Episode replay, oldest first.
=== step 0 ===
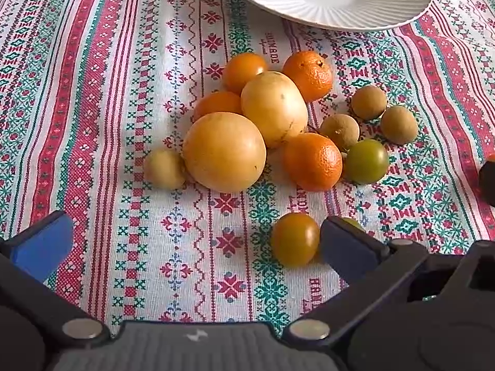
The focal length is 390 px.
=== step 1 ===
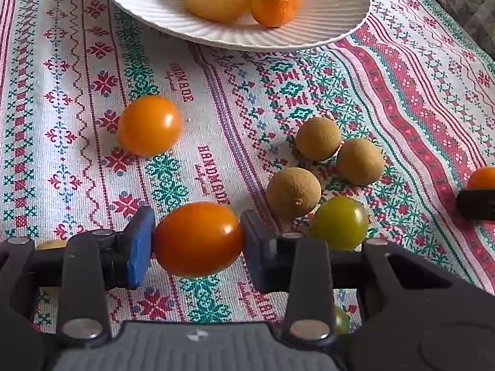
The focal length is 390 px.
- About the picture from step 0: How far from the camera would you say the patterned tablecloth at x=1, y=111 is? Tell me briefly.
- The patterned tablecloth at x=1, y=111 appears at a camera distance of 30 cm.
